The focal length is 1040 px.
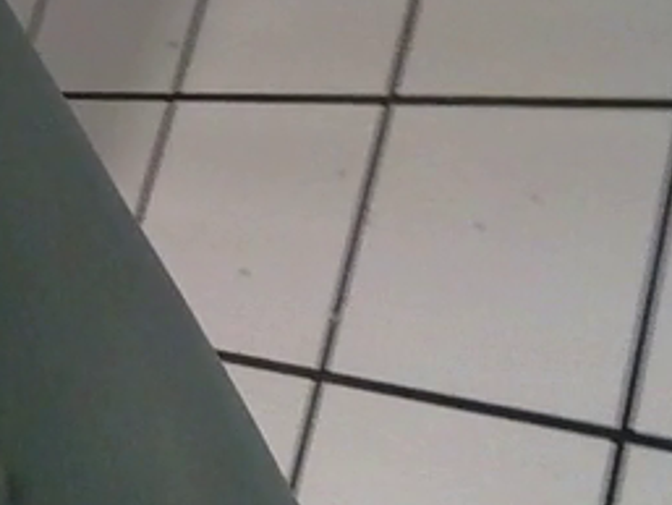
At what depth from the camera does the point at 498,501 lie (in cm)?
30.7

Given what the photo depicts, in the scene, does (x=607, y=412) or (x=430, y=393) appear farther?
(x=430, y=393)

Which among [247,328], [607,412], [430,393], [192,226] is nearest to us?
[607,412]

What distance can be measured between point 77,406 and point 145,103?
364 millimetres

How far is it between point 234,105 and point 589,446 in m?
0.189

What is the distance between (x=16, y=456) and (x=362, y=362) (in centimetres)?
28.2

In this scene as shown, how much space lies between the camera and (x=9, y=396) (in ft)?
0.212

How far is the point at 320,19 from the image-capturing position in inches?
15.57

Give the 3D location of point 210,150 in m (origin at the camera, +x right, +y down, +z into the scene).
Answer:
(-0.049, -0.040, 0.402)

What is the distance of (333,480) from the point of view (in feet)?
1.094

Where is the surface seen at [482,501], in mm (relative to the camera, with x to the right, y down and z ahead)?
(43, 73, 309)

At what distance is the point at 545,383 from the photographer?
0.312 meters

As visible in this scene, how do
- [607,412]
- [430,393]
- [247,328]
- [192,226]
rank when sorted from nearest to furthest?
[607,412], [430,393], [247,328], [192,226]

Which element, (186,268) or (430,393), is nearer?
(430,393)

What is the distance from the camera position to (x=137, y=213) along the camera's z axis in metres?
0.411

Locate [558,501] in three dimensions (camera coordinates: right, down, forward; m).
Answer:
(0.062, 0.070, 0.299)

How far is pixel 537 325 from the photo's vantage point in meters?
0.318

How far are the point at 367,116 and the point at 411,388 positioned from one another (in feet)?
0.331

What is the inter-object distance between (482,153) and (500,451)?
97mm

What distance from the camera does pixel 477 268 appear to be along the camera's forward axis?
33.4 cm

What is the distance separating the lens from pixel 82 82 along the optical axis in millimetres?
450

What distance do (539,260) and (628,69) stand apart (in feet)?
0.215

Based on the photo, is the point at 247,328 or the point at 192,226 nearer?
the point at 247,328
